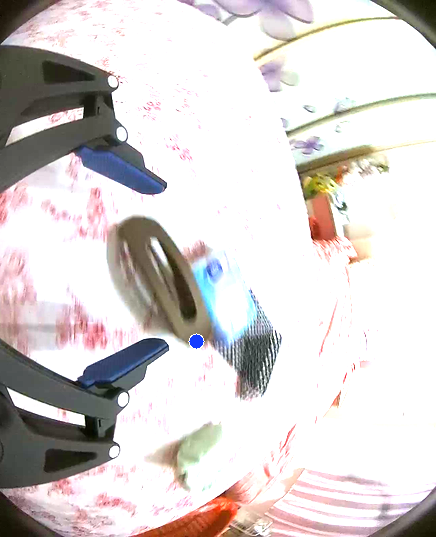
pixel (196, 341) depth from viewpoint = 5.6 inches
